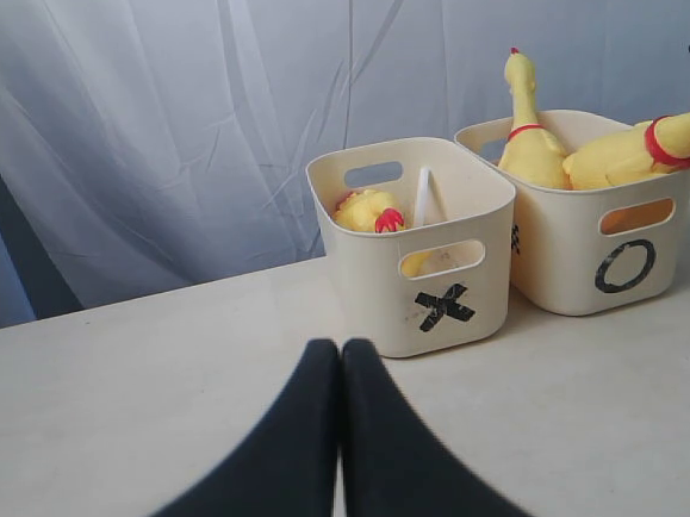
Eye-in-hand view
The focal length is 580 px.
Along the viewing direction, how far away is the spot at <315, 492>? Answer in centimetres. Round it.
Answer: Depth: 7 centimetres.
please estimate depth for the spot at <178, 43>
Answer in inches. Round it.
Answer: Depth: 30 inches.
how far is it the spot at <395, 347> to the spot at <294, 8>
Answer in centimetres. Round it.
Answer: I get 47 centimetres.
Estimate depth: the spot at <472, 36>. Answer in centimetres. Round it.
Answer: About 84 centimetres.
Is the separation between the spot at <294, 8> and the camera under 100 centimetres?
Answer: Yes
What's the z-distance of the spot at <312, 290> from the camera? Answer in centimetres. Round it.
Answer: 71 centimetres from the camera.
